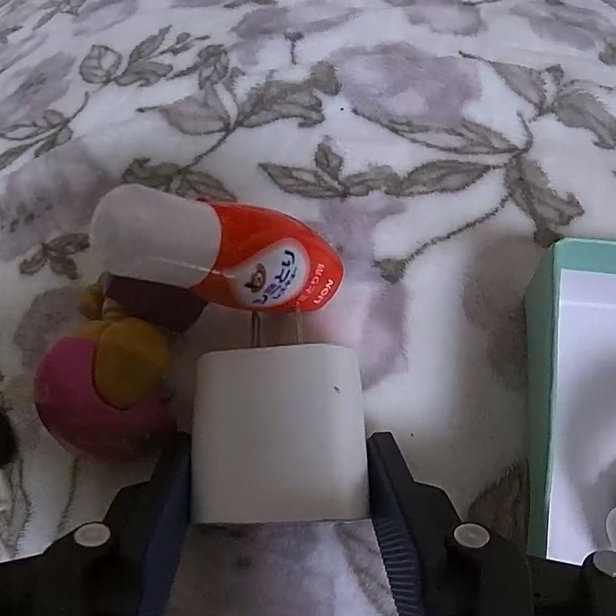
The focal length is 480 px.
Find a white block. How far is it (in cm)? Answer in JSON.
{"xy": [278, 415], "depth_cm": 10.5}
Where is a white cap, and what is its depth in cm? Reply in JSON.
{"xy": [157, 236], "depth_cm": 9.0}
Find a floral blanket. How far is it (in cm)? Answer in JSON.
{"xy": [446, 117], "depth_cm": 16.9}
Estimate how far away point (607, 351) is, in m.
0.119
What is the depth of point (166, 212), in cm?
9.1
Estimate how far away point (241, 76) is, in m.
0.199
